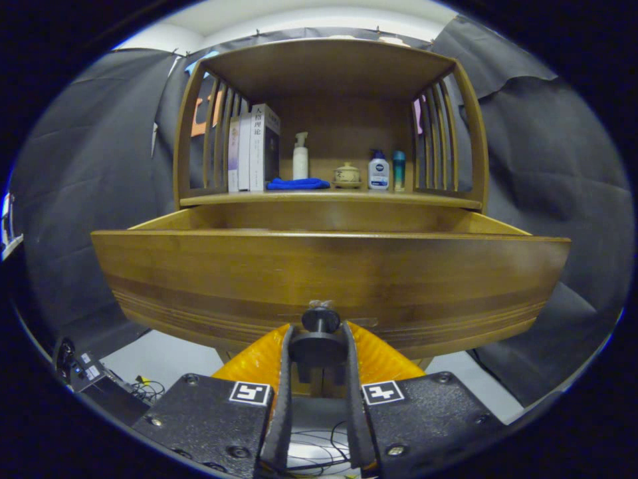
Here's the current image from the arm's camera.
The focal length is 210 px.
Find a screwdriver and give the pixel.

I can't find the screwdriver in this picture.

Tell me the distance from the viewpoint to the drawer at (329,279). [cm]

In this image, the depth of the drawer at (329,279) is roughly 14.0 cm.

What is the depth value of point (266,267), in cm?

In camera coordinates, point (266,267) has a depth of 14.0 cm.

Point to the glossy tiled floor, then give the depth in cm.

I can't see the glossy tiled floor here.

